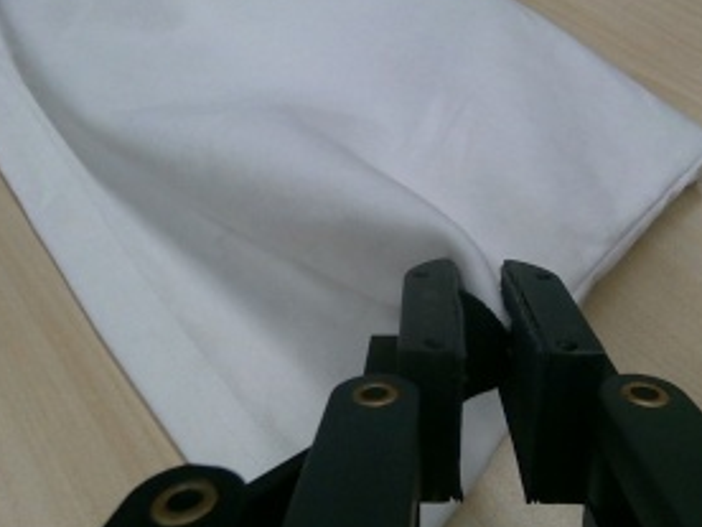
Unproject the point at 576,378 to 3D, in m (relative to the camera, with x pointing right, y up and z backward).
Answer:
(0.031, -0.016, -0.072)

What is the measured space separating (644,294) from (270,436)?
0.112 meters

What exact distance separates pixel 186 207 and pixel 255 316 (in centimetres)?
4.4

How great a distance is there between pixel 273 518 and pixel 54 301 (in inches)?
5.34

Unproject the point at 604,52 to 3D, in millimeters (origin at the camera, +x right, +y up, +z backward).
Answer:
(105, 88, -218)

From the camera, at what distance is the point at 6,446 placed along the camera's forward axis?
0.150 m

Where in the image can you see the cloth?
[306,131]

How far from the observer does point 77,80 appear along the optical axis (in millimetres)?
220

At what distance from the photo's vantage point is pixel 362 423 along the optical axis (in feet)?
0.211

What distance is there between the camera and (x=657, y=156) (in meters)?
0.166

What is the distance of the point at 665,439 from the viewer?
0.058m

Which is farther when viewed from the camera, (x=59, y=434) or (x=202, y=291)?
(x=202, y=291)

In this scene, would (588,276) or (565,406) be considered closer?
(565,406)

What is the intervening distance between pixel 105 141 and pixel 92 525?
0.404 ft

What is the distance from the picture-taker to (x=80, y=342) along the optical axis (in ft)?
0.536

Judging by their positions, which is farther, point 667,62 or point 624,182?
point 667,62

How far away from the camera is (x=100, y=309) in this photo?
170 mm

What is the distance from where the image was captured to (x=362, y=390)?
0.071 m
